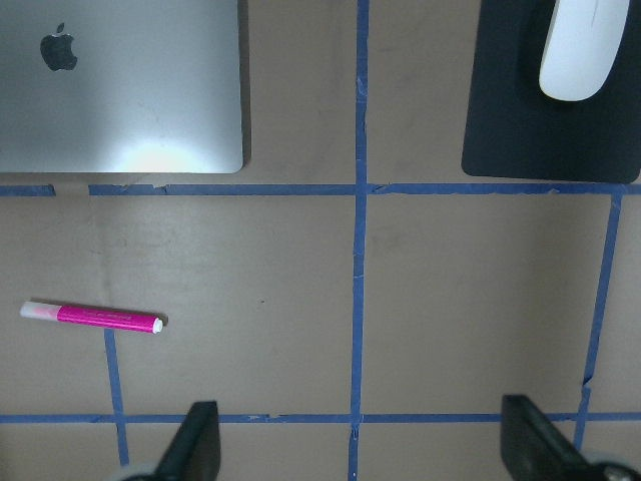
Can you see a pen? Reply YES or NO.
YES

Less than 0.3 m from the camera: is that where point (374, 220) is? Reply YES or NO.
NO

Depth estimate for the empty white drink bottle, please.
Not found

